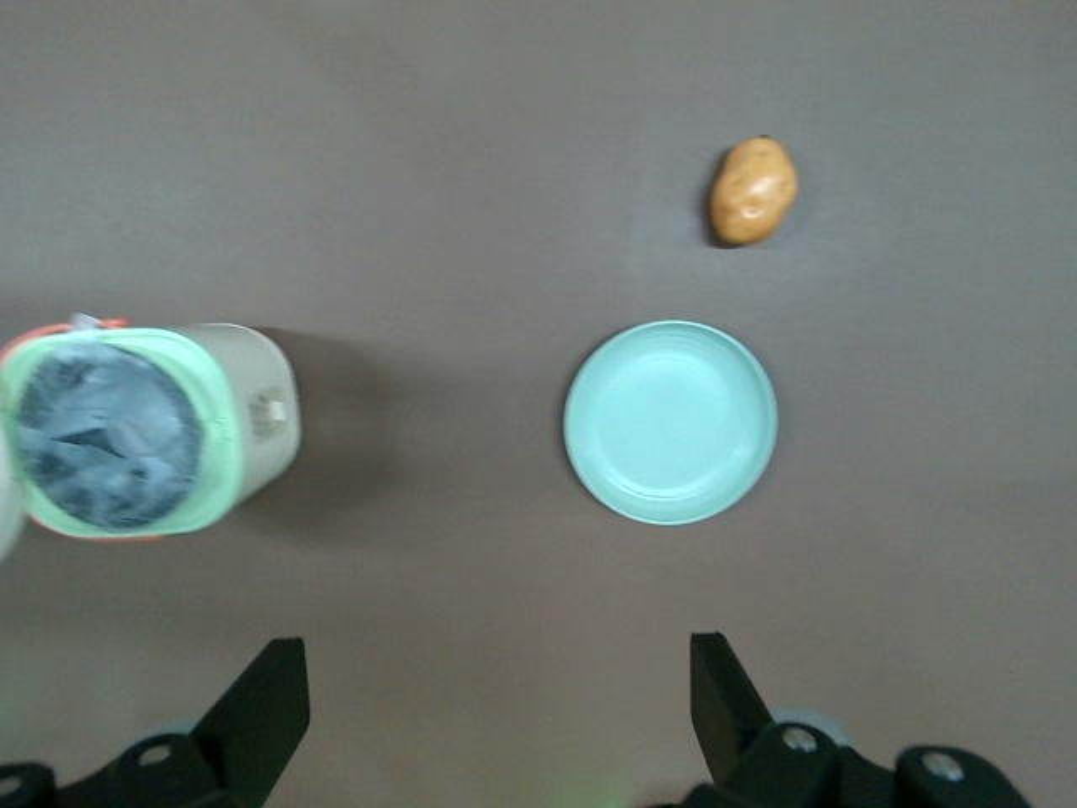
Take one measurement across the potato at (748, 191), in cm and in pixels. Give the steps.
Real span ~ 6.9 cm
Endpoints: (715, 175), (786, 210)
Span in the image = sqrt((786 - 715)**2 + (210 - 175)**2) = 79 px
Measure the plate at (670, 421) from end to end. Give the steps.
Real span ~ 20.4 cm
Endpoints: (562, 423), (778, 423)
Span in the image = 778 - 562 = 216 px
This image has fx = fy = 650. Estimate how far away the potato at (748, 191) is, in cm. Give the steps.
Distance from the camera = focal length * real span / span in the image = 650 * 6.9 / 79 = 56.8 cm
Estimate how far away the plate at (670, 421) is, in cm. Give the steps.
Distance from the camera = focal length * real span / span in the image = 650 * 20.4 / 216 = 61.4 cm
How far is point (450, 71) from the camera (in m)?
0.59
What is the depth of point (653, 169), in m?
0.60
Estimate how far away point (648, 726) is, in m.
0.70
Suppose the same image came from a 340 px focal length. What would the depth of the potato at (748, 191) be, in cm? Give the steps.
Distance from the camera = focal length * real span / span in the image = 340 * 6.9 / 79 = 29.7 cm
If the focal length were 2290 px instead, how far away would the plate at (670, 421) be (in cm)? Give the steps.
Distance from the camera = focal length * real span / span in the image = 2290 * 20.4 / 216 = 216.3 cm
